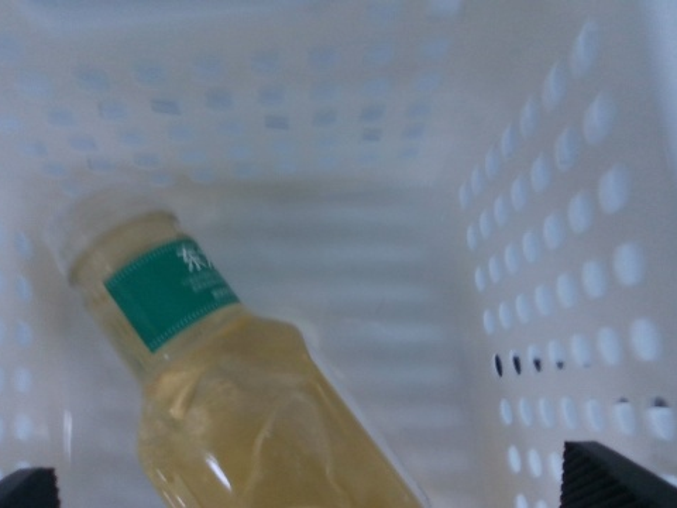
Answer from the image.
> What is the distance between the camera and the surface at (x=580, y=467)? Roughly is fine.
roughly 0.11 meters
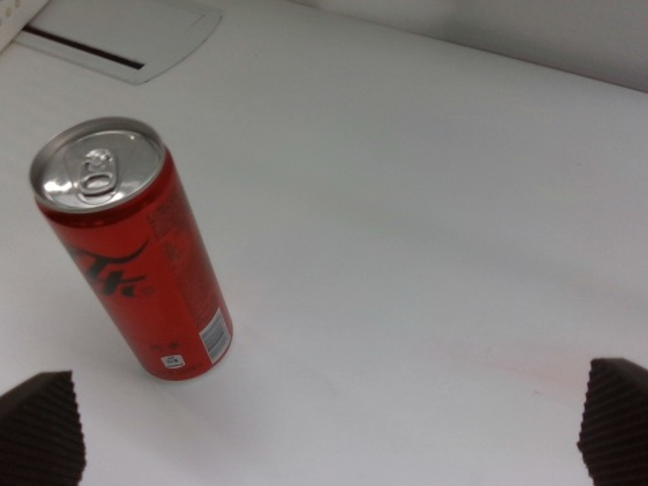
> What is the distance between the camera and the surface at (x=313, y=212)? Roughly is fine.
roughly 0.42 meters
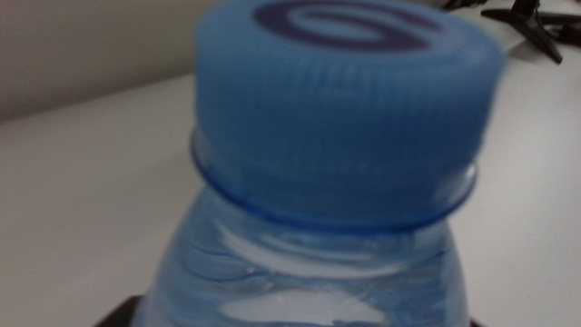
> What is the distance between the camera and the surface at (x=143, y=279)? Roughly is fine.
roughly 0.20 meters
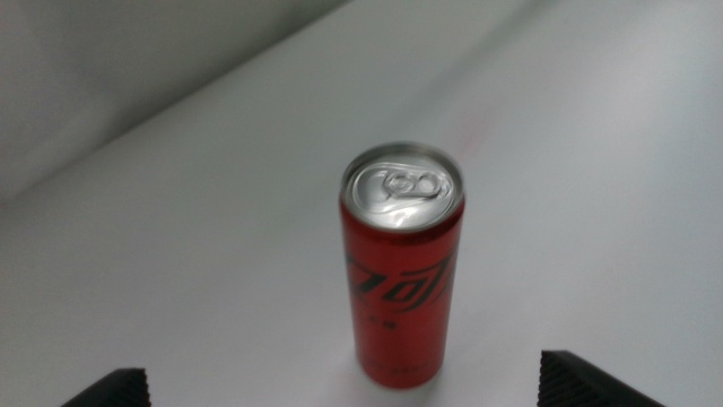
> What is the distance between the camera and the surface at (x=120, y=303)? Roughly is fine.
roughly 0.34 meters
